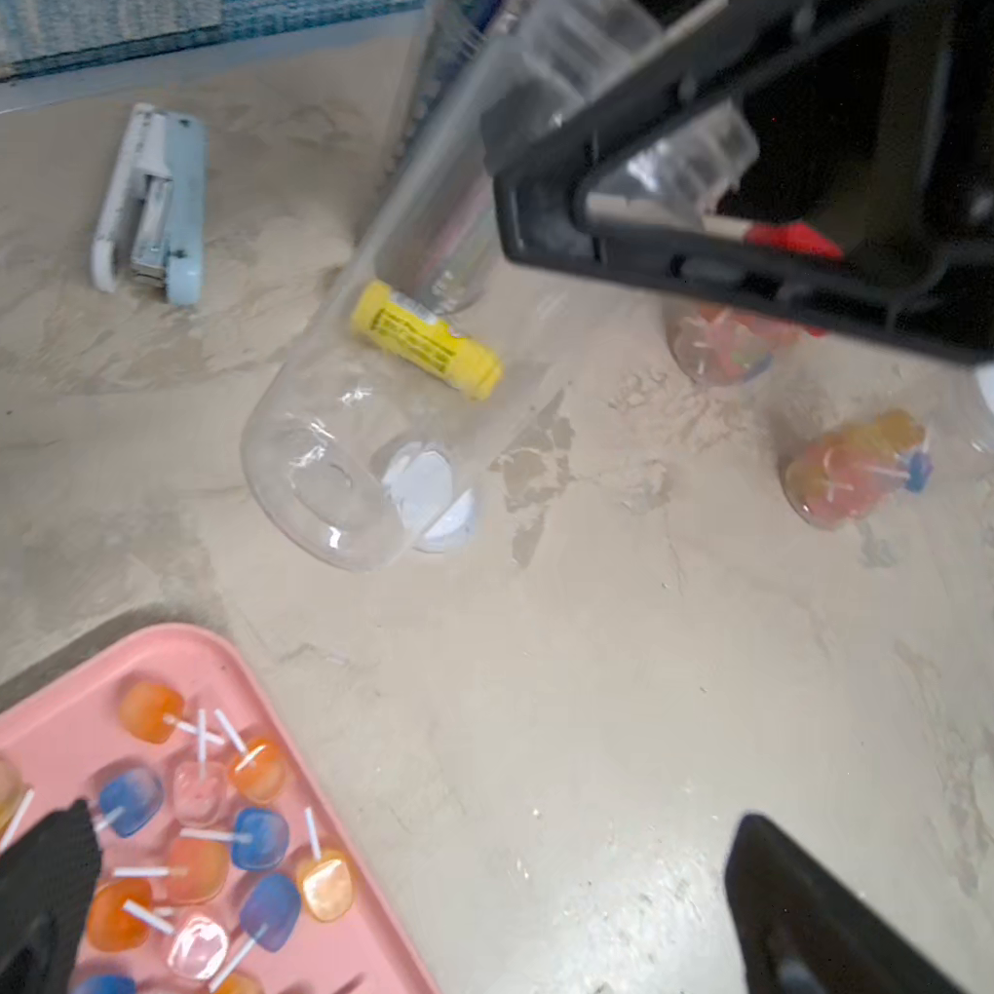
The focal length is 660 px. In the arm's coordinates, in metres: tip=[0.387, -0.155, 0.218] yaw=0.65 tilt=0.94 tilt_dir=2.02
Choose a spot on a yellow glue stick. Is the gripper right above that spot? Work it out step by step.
Yellow glue stick: at (381, 327)
Going straight down, the gripper lands at: (289, 824)
Offset right in the picture ≈ 0.031 m
Offset up in the picture ≈ 0.223 m
Picture right, in the arm's axes = (cos(yaw), sin(yaw)) = (cos(0.65), sin(0.65)) = (0.796, 0.605)
Picture up, in the arm's axes = (-sin(yaw), cos(yaw)) = (-0.605, 0.796)
Move = offset right × picture right + offset up × picture up = 0.031 × (0.796, 0.605) + 0.223 × (-0.605, 0.796) = (-0.110, 0.196) m
New position = tip + move = (0.387, -0.155) + (-0.110, 0.196) = (0.277, 0.041) m
Distance to move = √((-0.110)² + 0.196²) = 0.225 m
Lined up (within 0.02 m)? 0.225 ≥ 0.02, so no
